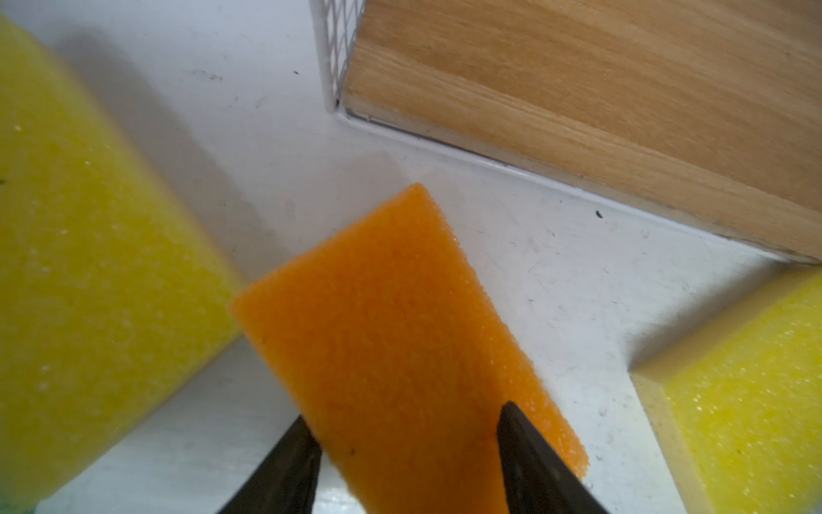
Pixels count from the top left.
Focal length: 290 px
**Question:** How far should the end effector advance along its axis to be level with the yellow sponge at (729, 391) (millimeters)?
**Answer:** About 16 mm along the axis.

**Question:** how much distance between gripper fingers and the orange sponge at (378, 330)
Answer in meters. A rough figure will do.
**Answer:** 0.03 m from the fingertips.

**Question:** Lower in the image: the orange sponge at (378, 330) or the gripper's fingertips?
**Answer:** In the image, the gripper's fingertips appear lower than the orange sponge at (378, 330).

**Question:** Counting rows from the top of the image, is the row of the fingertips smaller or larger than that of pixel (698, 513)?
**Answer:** The row number is smaller for the fingertips.

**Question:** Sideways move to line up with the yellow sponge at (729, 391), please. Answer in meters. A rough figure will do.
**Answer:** 0.13 m to the right or so.

